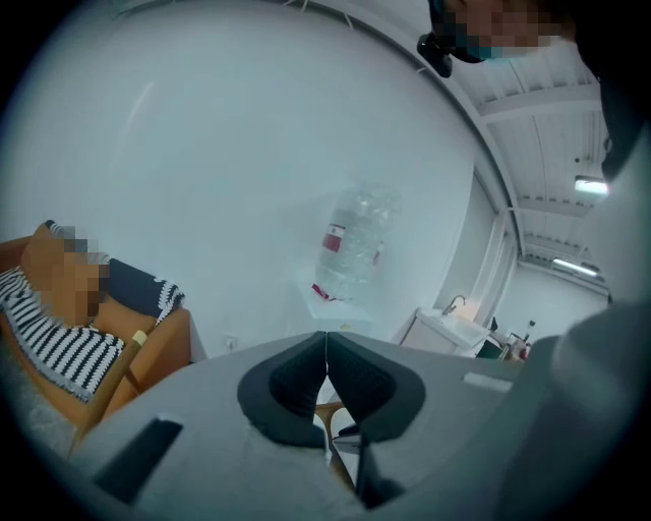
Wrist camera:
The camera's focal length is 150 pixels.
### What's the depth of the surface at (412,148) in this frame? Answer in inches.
31.4

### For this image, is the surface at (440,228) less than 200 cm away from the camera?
Yes.

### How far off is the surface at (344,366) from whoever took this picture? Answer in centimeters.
8.7

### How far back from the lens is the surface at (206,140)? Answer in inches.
19.4

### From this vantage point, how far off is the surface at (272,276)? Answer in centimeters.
73.6

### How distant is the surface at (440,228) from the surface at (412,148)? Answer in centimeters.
64.4

